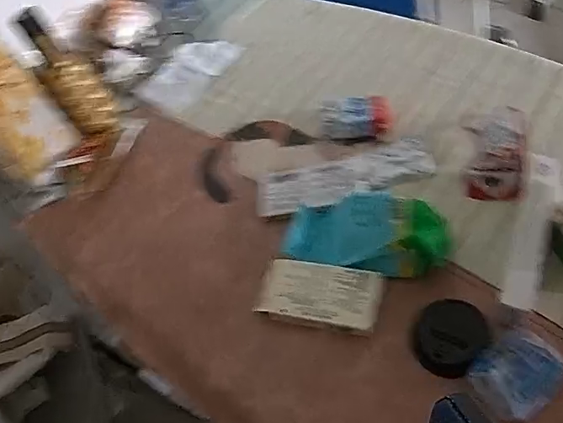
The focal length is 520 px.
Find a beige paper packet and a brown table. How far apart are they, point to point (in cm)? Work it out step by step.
Beige paper packet: at (321, 299), depth ~ 58.4 cm
Brown table: at (166, 265), depth ~ 70.2 cm
Difference across the image ~ 19.0 cm
Depth difference = 70.2 - 58.4 = 11.8 cm
Total distance = sqrt(difference across the image**2 + depth difference**2) = sqrt(19.0**2 + 11.8**2) = 22.4 cm
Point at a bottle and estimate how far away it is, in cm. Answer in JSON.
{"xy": [81, 92], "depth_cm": 85.6}
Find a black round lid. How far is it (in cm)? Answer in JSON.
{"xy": [452, 337], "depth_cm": 49.7}
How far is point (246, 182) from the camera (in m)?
0.729
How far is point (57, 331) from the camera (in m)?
1.013
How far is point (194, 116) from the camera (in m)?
0.851
